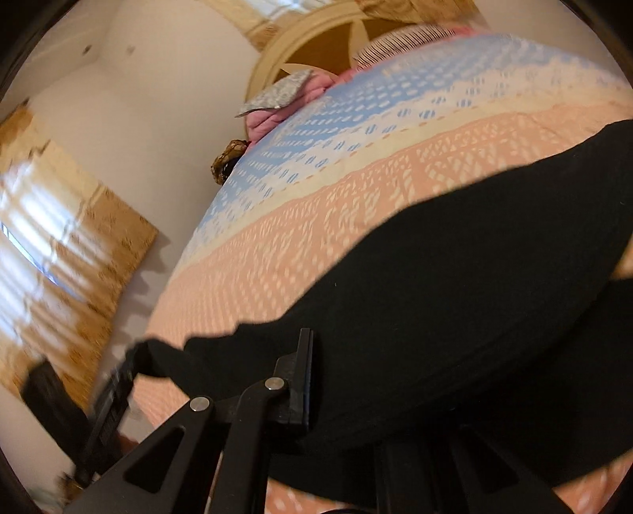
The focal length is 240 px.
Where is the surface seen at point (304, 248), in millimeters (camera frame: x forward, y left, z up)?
(295, 19, 29)

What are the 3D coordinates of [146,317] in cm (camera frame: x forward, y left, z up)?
(123.7, 109.1, -29.0)

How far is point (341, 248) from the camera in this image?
248mm

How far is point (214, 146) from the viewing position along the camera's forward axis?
1745 mm

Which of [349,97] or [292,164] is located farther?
[349,97]

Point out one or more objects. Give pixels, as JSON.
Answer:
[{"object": "pants", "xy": [455, 277]}]

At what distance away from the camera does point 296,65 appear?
1.179 metres

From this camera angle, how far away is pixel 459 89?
29.2cm

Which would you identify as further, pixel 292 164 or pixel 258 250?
pixel 292 164

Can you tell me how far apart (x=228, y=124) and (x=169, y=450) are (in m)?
2.077

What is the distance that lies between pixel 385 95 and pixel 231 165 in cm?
140.0

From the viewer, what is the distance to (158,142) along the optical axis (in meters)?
1.452

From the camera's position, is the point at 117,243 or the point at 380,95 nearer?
the point at 380,95

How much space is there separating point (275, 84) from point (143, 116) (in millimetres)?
1266

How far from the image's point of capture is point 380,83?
56.5 cm

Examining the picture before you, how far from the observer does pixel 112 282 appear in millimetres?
1057

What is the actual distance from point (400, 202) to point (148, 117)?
7.427 feet

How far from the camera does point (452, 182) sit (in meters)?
0.192
